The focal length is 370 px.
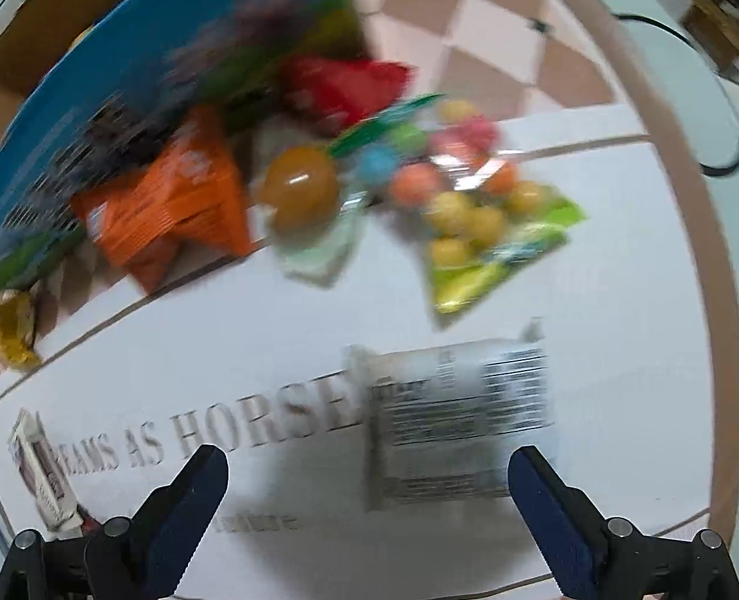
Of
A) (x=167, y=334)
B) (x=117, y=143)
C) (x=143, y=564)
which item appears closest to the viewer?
(x=143, y=564)

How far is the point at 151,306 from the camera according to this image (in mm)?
190

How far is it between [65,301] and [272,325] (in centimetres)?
19.2

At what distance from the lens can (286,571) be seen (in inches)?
6.65

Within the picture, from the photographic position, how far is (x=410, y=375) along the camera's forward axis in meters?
0.157

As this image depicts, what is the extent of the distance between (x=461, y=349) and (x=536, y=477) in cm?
7.5

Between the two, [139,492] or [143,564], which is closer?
[143,564]

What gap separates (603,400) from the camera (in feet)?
0.476

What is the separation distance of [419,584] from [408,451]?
8.9cm

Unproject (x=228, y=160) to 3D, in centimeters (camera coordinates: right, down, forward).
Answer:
(-7.0, -7.2, 16.7)

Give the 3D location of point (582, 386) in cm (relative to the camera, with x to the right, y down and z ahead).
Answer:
(10.0, 3.8, 14.8)

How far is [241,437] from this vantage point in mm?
174

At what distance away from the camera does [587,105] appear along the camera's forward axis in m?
0.142

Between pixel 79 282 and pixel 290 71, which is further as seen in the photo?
pixel 79 282

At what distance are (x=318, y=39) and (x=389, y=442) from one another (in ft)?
0.621

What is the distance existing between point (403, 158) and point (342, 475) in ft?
0.485

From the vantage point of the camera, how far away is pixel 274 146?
0.174m

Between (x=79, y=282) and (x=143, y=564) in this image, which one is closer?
(x=143, y=564)

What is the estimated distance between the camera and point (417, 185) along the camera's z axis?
0.143m

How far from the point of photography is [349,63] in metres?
0.153

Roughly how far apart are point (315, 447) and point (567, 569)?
13.0 cm

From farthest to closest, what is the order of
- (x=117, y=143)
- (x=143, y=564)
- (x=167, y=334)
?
(x=167, y=334) > (x=117, y=143) > (x=143, y=564)

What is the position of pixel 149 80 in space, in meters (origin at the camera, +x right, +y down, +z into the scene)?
(-0.092, -0.098, 0.116)
